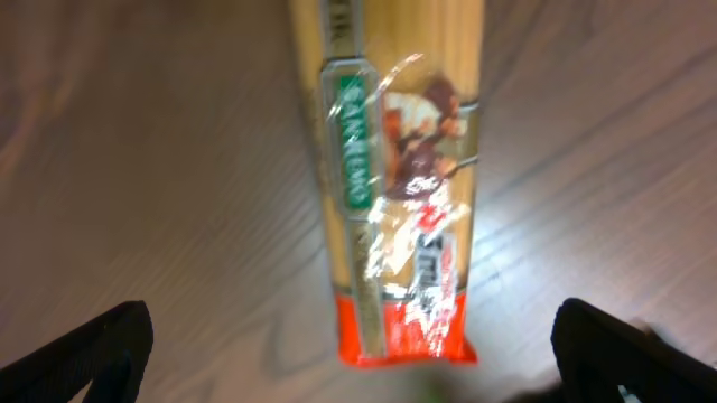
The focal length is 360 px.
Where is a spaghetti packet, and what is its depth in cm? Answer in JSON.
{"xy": [389, 50], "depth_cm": 15.6}
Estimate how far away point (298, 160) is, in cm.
21.0
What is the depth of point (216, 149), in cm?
20.7
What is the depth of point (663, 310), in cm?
25.5
